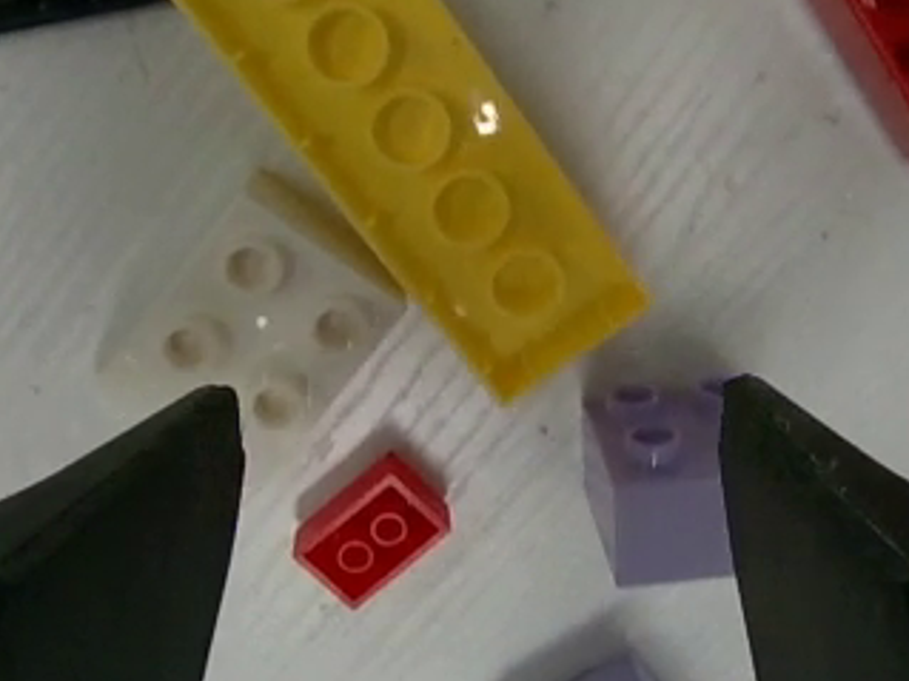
<question>In a pixel editor, which arrow, left or right, would you hold to drag a marker placed on the small red brick near (371, 525) over to the lavender brick near (656, 474)?
(A) right
(B) left</question>
<answer>A</answer>
<question>If a robot told to pick up whichever of the long brick near (397, 132) or the angled brick near (240, 331) is on the right grabbed the wrong one, which did it grab?
(A) the long brick
(B) the angled brick</question>
<answer>B</answer>
